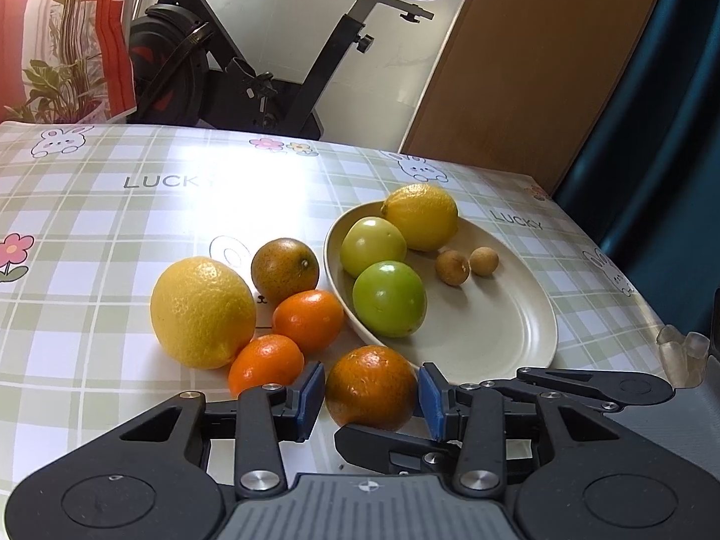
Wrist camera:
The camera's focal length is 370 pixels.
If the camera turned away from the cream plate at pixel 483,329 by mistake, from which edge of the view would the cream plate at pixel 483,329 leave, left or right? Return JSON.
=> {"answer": "right"}
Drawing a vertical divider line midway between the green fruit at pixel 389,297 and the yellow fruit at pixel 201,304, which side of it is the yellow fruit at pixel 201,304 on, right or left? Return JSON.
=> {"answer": "left"}
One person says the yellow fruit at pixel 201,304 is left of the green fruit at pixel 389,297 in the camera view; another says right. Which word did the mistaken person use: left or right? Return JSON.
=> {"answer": "right"}
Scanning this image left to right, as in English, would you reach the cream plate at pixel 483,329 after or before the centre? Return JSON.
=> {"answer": "after"}
